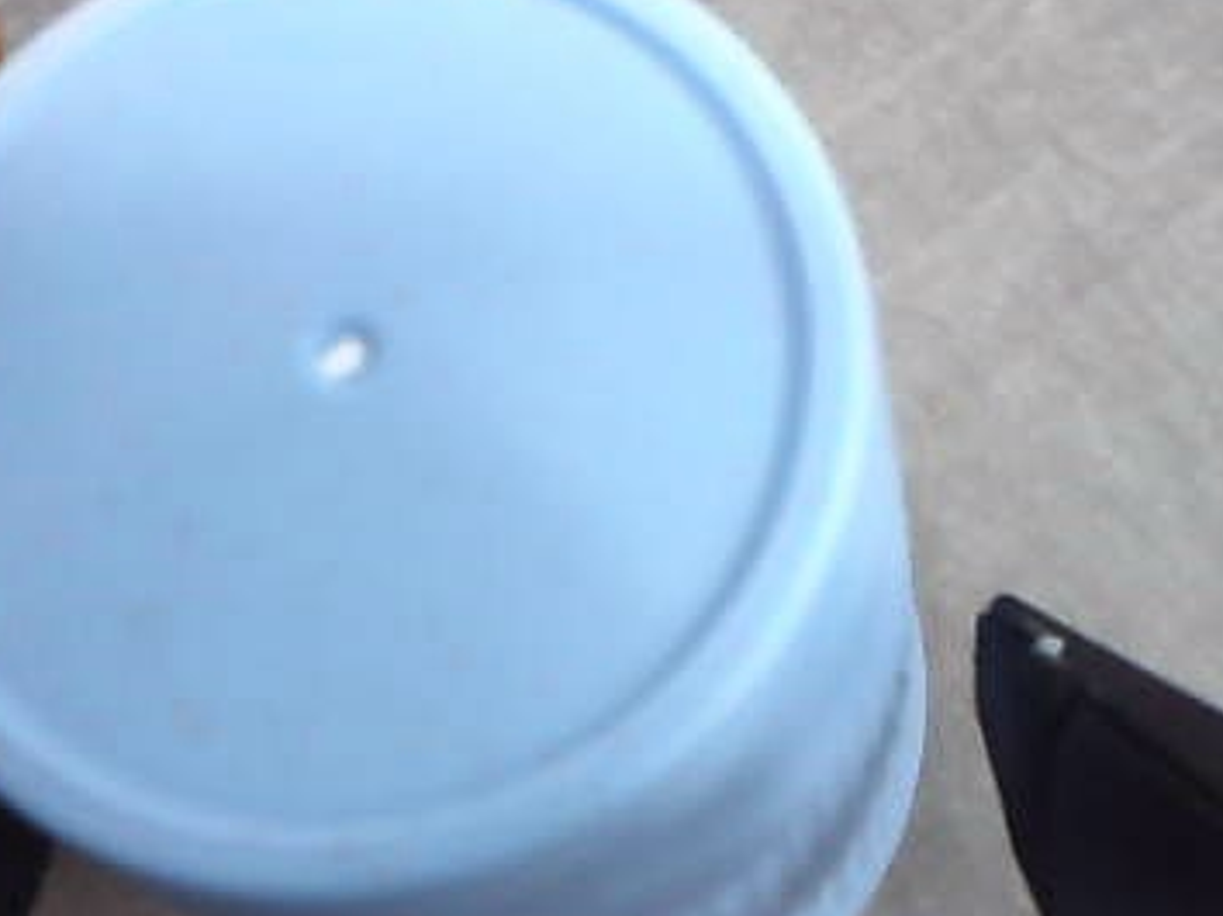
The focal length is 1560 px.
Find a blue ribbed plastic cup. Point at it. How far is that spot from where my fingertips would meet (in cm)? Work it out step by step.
Where the fingertips would meet: pixel (529, 658), depth ≈ 13.3 cm
Blue ribbed plastic cup: pixel (371, 451), depth ≈ 8.0 cm
Forward = object depth − fingertip depth = 8.0 − 13.3 = -5.3 cm
Right of the fingertips ≈ -0.8 cm
Down from the fingertips ≈ -2.1 cm
Straight-line distance = √(forward² + right² + down²) = √((-5.3)² + (-0.8)² + (-2.1)²) = 5.8 cm
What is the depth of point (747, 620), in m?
0.076
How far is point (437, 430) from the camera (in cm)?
8.0
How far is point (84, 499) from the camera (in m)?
0.078
